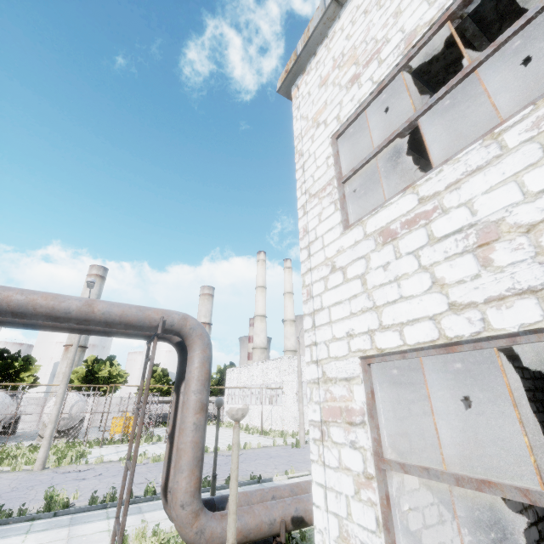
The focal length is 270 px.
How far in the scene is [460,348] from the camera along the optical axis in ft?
8.25

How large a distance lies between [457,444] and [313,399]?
3.27m

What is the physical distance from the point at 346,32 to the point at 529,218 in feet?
17.9

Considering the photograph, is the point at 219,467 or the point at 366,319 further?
the point at 219,467

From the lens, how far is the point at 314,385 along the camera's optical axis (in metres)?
4.06

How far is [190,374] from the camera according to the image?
618 cm

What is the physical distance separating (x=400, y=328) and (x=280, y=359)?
30750 millimetres

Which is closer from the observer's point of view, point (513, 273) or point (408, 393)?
point (513, 273)

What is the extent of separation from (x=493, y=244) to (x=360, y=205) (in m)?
4.14

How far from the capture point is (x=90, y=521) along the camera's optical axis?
8.44 m

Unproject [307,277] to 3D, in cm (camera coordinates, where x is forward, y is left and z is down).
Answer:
(480, -62, 10)

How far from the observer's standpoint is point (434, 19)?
356 centimetres

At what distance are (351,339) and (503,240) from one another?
6.44 ft

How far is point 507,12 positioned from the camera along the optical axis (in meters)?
6.09

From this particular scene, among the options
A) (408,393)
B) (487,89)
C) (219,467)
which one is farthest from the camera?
(219,467)

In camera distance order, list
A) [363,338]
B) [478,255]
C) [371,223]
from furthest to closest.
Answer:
[371,223], [363,338], [478,255]

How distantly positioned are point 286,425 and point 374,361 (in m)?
29.5

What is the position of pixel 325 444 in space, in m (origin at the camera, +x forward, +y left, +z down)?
(3.61, -0.72, 2.30)

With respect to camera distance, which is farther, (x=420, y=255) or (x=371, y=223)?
(x=371, y=223)

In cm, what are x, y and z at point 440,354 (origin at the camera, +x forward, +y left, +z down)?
(265, -165, 80)

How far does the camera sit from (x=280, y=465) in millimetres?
15531

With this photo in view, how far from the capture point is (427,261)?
294cm

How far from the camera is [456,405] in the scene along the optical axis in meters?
5.45
